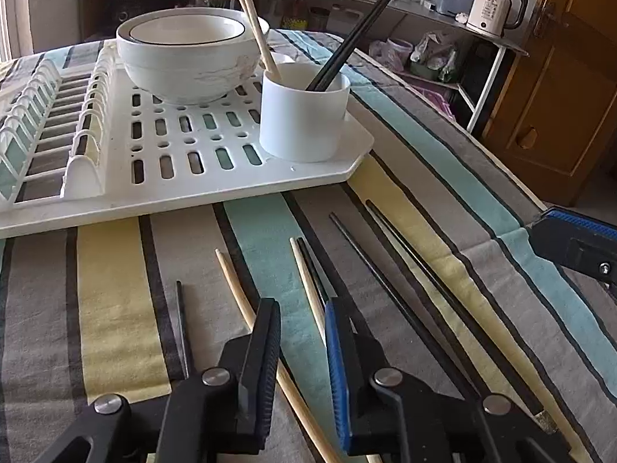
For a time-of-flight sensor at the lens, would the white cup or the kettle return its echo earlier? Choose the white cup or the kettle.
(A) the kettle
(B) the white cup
(B)
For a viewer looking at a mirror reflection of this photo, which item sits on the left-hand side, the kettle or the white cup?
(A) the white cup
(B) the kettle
(B)
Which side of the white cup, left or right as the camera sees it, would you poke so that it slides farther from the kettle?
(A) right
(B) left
(A)
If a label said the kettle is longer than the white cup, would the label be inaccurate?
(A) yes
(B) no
(B)
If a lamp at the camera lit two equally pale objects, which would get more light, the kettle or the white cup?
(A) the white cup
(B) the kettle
(A)
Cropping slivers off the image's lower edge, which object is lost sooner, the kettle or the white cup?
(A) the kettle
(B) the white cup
(B)
